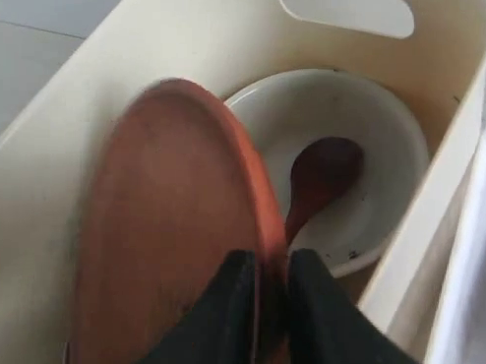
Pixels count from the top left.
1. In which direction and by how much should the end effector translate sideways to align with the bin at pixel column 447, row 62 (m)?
0.080 m right
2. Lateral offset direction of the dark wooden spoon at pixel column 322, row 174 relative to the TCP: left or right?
Right
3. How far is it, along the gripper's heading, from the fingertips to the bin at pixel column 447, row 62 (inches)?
Roughly 4.5 in
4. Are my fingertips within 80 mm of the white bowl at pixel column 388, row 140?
No
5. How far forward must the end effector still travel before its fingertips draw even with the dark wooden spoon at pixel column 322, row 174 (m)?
Roughly 0.154 m
